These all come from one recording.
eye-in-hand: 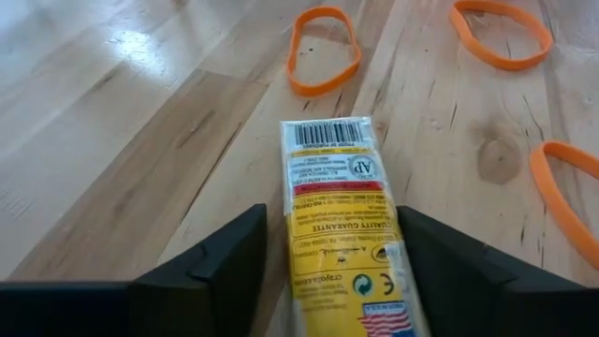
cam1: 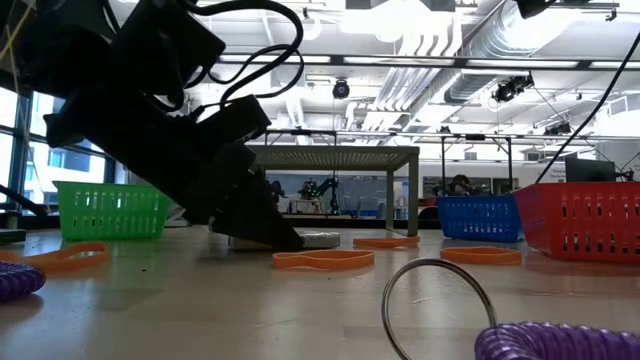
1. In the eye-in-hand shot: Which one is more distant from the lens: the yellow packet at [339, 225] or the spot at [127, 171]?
the spot at [127, 171]
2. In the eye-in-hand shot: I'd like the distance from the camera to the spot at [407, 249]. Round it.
about 9 centimetres
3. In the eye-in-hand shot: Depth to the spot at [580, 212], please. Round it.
about 11 centimetres
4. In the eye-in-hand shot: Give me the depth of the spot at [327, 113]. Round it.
about 14 centimetres
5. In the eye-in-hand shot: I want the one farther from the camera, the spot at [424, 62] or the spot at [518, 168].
the spot at [424, 62]
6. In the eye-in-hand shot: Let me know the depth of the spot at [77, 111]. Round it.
about 14 centimetres
